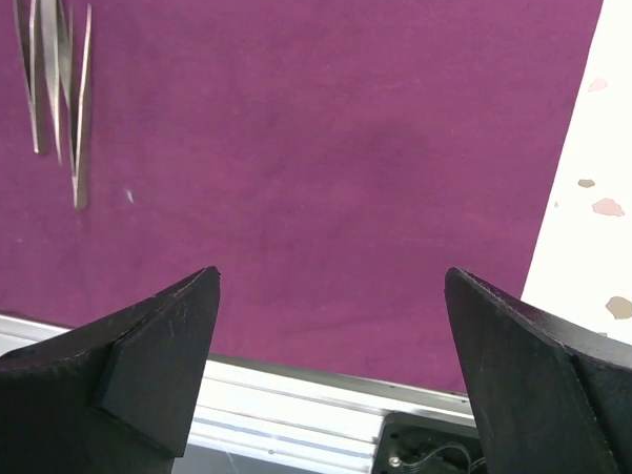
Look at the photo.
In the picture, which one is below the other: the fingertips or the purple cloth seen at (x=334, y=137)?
the fingertips
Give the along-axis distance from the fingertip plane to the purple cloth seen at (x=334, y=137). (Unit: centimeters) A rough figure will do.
13
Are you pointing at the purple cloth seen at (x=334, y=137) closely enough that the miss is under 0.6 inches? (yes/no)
no
